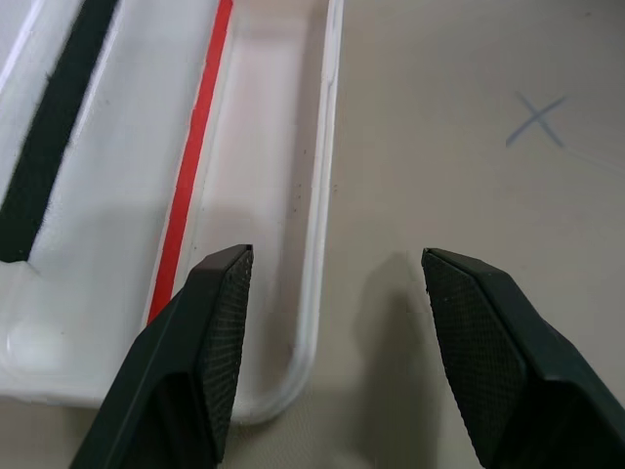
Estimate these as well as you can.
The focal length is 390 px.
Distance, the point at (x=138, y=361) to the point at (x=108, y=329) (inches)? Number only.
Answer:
1.8
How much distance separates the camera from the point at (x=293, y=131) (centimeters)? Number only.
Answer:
12.7
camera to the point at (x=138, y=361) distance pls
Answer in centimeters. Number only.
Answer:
6.3
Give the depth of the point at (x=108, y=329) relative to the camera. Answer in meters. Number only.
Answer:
0.102
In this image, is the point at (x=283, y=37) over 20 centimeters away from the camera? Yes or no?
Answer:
No
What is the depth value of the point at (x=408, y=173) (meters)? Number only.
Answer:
0.121
